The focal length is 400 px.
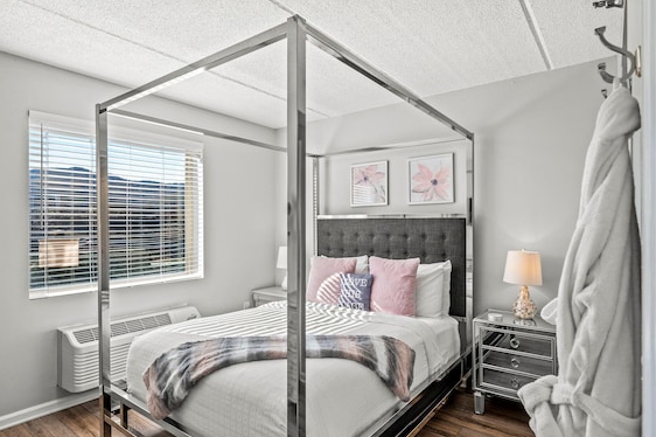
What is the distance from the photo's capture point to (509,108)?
10.5 ft

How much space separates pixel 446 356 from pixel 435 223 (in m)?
1.10

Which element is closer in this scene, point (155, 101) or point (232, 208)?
point (155, 101)

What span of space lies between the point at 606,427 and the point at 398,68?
2574 mm

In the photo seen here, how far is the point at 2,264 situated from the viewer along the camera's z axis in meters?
2.56

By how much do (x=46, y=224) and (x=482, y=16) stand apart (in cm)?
314

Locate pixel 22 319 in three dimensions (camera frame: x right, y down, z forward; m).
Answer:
(-2.08, 0.69, 2.65)

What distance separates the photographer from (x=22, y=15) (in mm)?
2142

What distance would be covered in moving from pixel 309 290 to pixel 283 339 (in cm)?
124

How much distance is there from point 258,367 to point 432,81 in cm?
255

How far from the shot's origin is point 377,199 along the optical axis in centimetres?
390

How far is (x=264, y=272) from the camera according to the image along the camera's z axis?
453cm

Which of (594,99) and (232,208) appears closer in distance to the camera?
(594,99)

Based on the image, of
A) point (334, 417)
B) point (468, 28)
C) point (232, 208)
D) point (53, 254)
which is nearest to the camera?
point (334, 417)

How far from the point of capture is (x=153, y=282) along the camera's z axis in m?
3.44

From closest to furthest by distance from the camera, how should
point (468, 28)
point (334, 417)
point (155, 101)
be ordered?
point (334, 417) < point (468, 28) < point (155, 101)

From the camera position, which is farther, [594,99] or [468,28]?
[594,99]

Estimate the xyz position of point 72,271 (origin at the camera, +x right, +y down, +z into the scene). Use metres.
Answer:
(-1.92, 0.40, 2.94)

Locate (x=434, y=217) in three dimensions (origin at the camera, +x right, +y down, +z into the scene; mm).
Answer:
(902, -2, 3378)

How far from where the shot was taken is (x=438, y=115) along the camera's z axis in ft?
8.86

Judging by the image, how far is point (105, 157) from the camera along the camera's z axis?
7.61 ft

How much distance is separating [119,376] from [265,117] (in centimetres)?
277

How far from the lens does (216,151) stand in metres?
4.02
